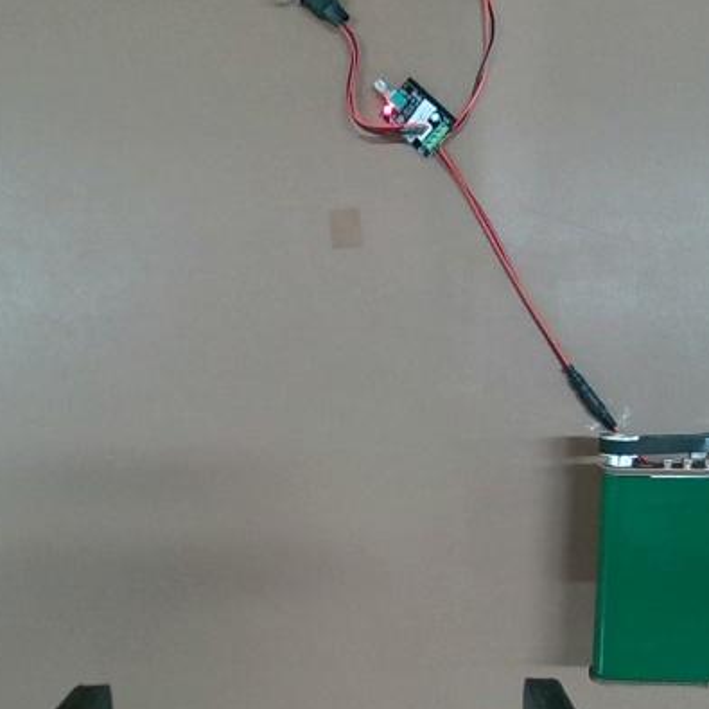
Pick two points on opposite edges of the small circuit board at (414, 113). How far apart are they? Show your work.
Physical size: about 6.5 cm
Endpoints: (382, 81), (442, 141)
Apparent size = sqrt((442 - 382)^2 + (141 - 81)^2) = 85 px
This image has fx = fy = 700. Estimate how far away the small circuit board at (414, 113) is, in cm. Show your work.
Distance from the camera = focal length * physical size / apparent size = 700 * 6.5 / 85 = 53.5 cm
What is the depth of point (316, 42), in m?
0.518
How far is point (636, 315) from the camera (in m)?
0.531
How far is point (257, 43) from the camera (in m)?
0.520
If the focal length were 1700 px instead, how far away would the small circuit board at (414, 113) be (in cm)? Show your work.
Distance from the camera = focal length * physical size / apparent size = 1700 * 6.5 / 85 = 130.0 cm
